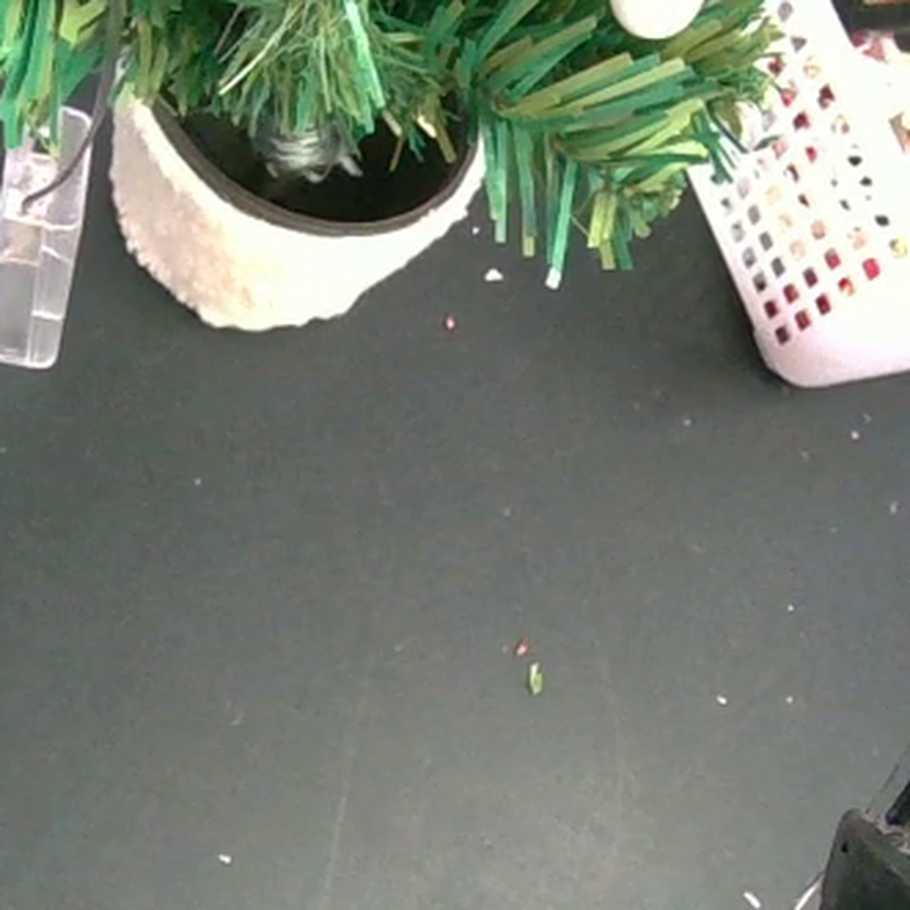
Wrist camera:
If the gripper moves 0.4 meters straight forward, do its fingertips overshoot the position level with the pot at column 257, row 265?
Yes
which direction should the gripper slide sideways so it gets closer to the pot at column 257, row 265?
Left
